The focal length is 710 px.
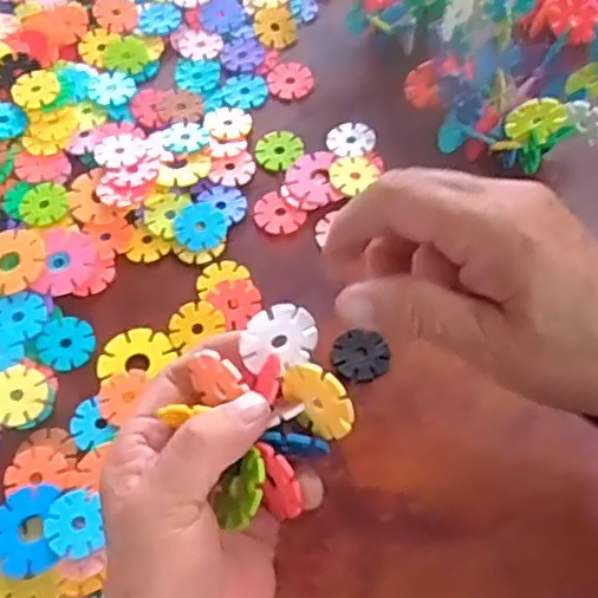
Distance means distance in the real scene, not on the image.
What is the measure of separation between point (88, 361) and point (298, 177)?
172mm

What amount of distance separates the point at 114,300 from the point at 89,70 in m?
0.183

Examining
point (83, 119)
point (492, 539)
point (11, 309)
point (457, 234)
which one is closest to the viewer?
point (457, 234)

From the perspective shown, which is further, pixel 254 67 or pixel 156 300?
pixel 254 67

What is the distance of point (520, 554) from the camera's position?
33.9 cm

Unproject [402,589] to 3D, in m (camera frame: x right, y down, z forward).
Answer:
(0.049, 0.137, 0.337)

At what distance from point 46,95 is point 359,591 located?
36.2 cm

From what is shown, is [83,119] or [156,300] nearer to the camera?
[156,300]

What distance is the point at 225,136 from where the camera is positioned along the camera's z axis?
465 millimetres

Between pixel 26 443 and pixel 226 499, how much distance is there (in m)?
0.155

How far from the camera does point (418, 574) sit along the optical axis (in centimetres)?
34.0

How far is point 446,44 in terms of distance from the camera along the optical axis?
1.451 ft

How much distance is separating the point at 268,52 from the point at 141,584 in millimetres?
387

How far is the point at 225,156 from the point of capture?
0.458m

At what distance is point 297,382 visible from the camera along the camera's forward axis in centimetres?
27.6

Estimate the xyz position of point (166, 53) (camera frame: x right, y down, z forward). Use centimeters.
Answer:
(-9.5, -17.5, 50.6)

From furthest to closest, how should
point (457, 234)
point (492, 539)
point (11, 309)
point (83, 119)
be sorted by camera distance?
1. point (83, 119)
2. point (11, 309)
3. point (492, 539)
4. point (457, 234)

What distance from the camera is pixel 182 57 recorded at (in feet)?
1.654

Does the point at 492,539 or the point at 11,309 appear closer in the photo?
the point at 492,539

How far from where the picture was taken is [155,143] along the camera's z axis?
0.456 meters

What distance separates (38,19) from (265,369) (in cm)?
36.4

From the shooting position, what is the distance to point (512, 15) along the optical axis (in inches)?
17.39

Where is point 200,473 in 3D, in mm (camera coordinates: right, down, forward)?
(-33, 58, 235)
